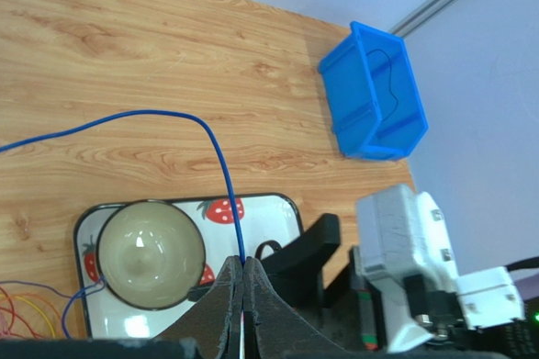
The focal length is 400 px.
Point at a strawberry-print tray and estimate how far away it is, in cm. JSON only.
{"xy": [116, 320], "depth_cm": 47.6}
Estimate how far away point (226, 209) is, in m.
0.60
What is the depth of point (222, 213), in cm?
59.7
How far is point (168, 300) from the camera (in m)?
0.46
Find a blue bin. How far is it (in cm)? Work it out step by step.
Location: (368, 50)
Opposite edges: (351, 24), (389, 158)
Apparent size = √((389 − 351)² + (158 − 24)²) = 139 px
True size ≈ 26.6 cm
Distance = focal length × true size ÷ apparent size = 400 × 26.6 ÷ 139 = 76.5 cm
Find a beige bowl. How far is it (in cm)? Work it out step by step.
Location: (151, 244)
Opposite edges: (96, 255), (205, 255)
Apparent size = 205 − 96 = 109 px
True size ≈ 12.7 cm
Distance = focal length × true size ÷ apparent size = 400 × 12.7 ÷ 109 = 46.6 cm
